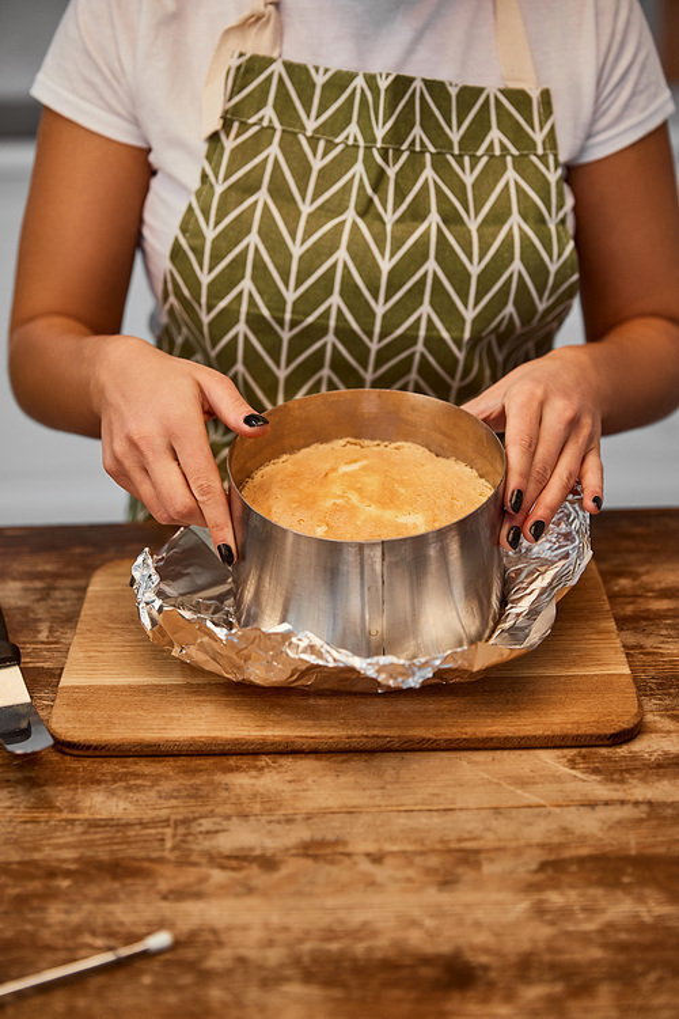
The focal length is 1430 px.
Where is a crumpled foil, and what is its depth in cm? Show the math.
Location: (315, 663)
Edges: (144, 627), (556, 606)
Size in pixels = √((556 − 144)² + (627 − 606)²) = 413 px
Physical size ≈ 26.0 cm
Distance from the camera = focal length × physical size / size in pixels = 1430 × 26.0 / 413 = 90.0 cm
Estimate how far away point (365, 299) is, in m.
1.104
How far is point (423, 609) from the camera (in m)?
0.860
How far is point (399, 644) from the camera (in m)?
0.864
